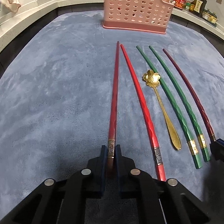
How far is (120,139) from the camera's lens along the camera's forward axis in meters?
0.131

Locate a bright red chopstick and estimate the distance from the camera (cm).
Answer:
[142, 99], 15.4 cm

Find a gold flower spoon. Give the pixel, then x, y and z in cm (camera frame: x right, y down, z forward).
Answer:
[163, 111], at (6.9, -0.2, 15.2)

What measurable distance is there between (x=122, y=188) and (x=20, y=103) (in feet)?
0.593

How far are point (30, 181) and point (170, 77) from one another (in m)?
0.253

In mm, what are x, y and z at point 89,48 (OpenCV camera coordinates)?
(-44, -125, 213)

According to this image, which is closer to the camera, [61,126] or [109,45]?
[61,126]

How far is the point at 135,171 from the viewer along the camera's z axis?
7.3 centimetres

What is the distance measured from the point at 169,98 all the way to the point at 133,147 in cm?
9.1

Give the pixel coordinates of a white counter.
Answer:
(2, 38)

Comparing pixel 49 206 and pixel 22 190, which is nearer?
pixel 49 206

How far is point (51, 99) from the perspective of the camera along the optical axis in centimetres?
15.2

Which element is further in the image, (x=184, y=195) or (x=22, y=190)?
(x=22, y=190)

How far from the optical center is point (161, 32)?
0.910 ft

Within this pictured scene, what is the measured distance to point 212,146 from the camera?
0.409 feet

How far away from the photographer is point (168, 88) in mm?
172

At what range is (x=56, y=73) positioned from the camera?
6.94 inches

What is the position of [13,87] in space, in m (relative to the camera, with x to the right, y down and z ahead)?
(-0.179, -0.047, 0.163)

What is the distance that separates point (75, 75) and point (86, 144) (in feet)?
0.352

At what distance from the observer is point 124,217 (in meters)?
0.089

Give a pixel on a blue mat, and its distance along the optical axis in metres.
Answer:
(41,107), 0.145 metres
